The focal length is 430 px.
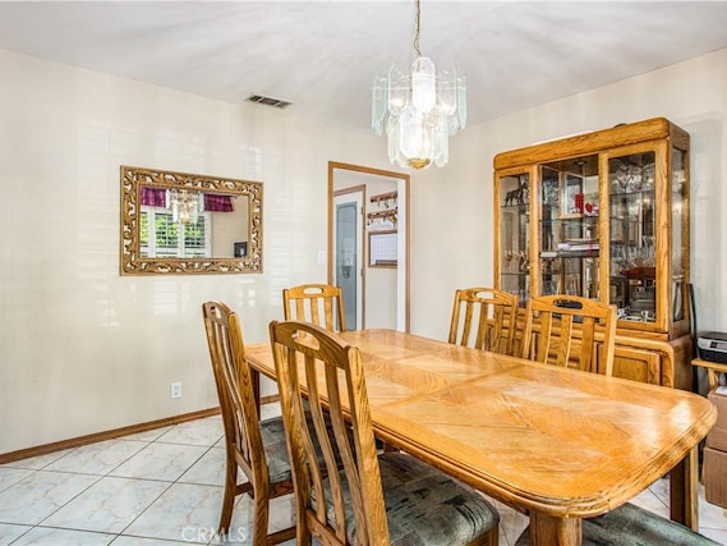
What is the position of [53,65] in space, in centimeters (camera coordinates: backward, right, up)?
(-259, -190, 127)

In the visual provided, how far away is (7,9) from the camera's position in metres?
2.05

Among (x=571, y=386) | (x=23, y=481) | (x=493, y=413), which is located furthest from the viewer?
(x=23, y=481)

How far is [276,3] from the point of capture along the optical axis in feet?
6.65

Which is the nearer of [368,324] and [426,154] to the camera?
[426,154]

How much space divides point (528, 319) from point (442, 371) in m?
0.66

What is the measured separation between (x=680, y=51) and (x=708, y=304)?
149 cm

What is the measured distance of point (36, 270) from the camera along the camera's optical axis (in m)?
2.54

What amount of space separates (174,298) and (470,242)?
2.52 metres

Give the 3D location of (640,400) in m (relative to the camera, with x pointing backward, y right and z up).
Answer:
(-1.43, 0.89, -0.41)

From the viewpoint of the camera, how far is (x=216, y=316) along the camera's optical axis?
1579mm

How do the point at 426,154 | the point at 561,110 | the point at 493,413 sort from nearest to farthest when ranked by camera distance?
the point at 493,413, the point at 426,154, the point at 561,110

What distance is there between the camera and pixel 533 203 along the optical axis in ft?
10.2

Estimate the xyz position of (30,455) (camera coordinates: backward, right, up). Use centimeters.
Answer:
(-253, -200, -109)

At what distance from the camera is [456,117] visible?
2108 mm

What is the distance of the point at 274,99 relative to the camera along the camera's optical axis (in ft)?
10.6

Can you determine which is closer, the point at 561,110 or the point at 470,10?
the point at 470,10

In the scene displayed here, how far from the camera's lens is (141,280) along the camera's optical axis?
293cm

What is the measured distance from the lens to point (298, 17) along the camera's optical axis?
7.05 ft

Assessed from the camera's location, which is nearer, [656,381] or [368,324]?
[656,381]

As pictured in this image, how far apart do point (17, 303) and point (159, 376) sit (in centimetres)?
97

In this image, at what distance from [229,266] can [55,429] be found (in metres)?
1.50

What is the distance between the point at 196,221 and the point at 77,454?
1.66 m
